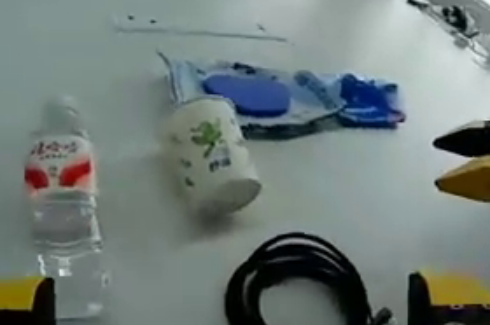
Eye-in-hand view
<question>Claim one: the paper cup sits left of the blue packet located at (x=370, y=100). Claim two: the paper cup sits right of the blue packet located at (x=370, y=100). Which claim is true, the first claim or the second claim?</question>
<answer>the first claim</answer>
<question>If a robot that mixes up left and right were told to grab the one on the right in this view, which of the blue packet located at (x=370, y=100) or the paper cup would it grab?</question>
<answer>the paper cup</answer>
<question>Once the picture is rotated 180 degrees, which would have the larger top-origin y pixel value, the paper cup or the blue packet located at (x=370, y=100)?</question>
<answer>the blue packet</answer>
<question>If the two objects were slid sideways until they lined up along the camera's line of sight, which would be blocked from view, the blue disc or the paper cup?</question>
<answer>the blue disc</answer>
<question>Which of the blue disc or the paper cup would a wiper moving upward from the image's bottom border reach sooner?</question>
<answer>the paper cup</answer>
